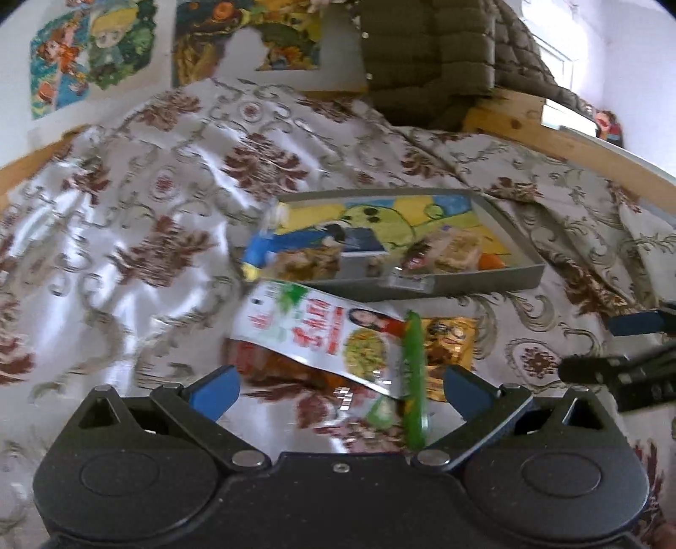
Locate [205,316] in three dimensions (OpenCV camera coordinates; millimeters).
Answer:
(-139, 25, 300)

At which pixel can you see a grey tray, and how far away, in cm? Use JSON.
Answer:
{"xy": [477, 287], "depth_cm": 33.3}

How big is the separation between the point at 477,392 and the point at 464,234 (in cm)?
34.8

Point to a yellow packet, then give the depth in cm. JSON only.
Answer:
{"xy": [447, 346], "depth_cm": 28.3}

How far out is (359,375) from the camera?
0.787 ft

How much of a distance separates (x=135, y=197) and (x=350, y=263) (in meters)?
0.40

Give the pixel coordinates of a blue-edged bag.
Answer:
(295, 249)

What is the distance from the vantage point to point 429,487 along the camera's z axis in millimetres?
50

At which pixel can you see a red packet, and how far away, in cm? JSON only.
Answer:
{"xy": [278, 362], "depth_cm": 24.9}

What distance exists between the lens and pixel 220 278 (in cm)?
34.2

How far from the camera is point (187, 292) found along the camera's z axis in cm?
31.3

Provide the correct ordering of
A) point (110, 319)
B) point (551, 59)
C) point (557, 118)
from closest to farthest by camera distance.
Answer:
point (110, 319), point (557, 118), point (551, 59)

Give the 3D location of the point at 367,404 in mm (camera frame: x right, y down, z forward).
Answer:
(20, 86, 230)

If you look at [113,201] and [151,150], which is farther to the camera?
[151,150]

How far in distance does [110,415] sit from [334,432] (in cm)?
15.8

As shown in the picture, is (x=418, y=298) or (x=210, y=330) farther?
(x=418, y=298)

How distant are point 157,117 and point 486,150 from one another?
2.443 feet

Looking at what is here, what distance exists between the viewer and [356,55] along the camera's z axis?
967 mm

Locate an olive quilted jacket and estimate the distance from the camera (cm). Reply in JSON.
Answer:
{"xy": [444, 55], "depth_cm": 61.8}

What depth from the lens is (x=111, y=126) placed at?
1.847 ft

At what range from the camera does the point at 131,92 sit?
71.4 centimetres

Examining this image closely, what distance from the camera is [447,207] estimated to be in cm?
51.3
